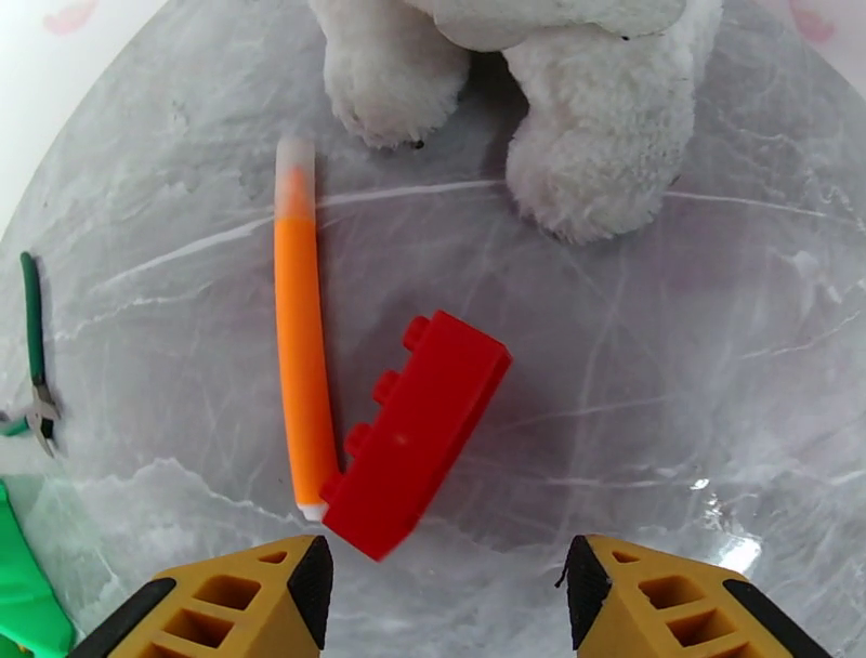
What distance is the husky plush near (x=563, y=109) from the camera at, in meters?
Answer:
0.097m
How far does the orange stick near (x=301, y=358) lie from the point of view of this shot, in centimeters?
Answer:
13.7cm
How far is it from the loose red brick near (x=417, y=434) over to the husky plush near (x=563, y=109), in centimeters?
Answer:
8.5cm
